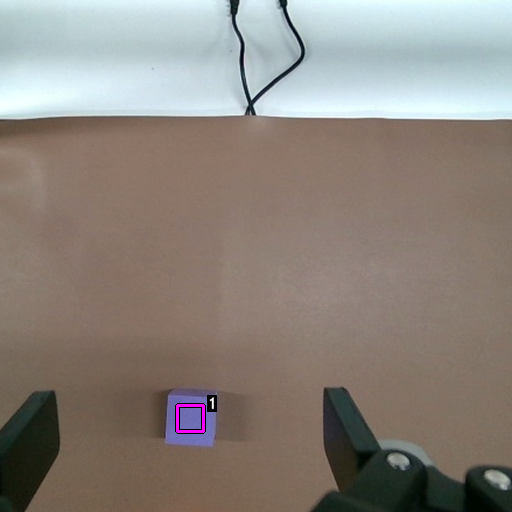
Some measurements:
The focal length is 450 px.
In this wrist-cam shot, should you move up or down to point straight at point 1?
down

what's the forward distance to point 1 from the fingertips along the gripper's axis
approx. 38.3 centimetres

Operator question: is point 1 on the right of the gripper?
nope

